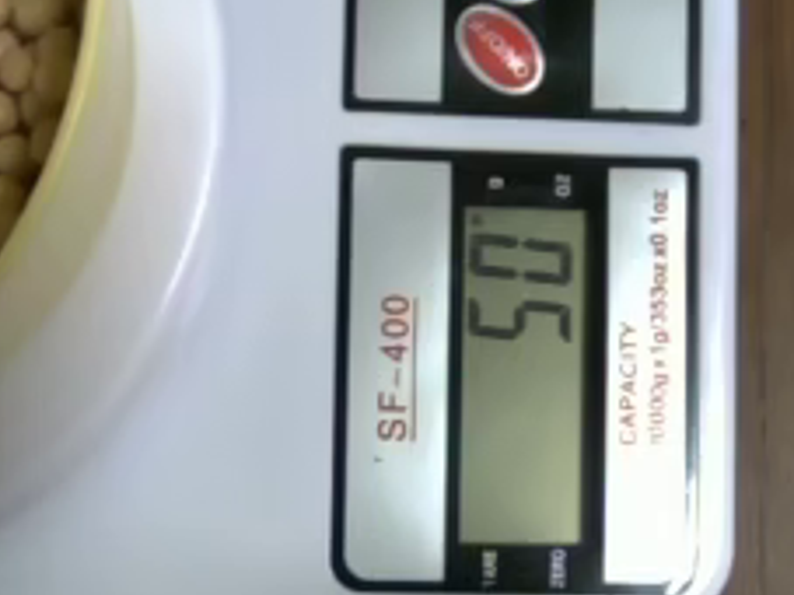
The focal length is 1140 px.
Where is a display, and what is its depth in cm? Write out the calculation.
Location: (522, 243)
Opposite edges: (522, 545), (528, 212)
Apparent size = √((528 - 522)² + (545 - 212)²) = 333 px
Actual size ≈ 5.1 cm
Depth = focal length × actual size / apparent size = 1140 × 5.1 / 333 = 17.5 cm
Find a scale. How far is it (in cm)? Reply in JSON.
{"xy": [358, 411], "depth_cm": 17.4}
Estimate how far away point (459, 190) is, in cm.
17.7
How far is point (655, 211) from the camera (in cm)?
17.8
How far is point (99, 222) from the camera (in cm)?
14.9
